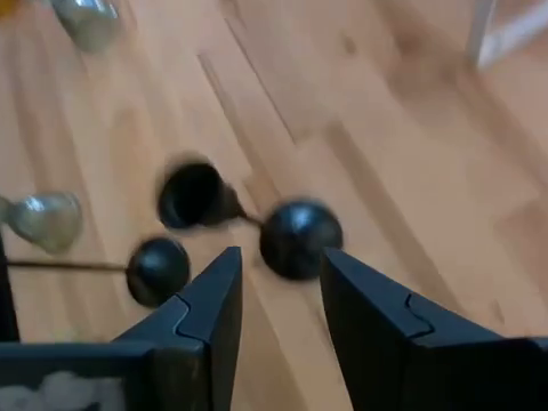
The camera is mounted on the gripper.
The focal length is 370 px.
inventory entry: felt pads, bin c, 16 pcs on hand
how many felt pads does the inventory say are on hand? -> 16 pcs
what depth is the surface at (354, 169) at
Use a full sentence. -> The z-distance from the camera to the surface at (354, 169) is 31.0 centimeters.
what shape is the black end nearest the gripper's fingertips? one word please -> round
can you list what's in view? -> black gripper fingers, black cup-like objects, a dark rod, clear glass-like items, something white at the top right, a wooden surface
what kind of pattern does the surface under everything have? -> wood grain with plank lines
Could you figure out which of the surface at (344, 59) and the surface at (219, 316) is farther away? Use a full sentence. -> Comparing the surface at (344, 59) with the surface at (219, 316), the object at greater depth is the surface at (344, 59).
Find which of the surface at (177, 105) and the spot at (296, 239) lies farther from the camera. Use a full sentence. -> Comparing the spot at (296, 239) and the surface at (177, 105), the more distant object is the surface at (177, 105).
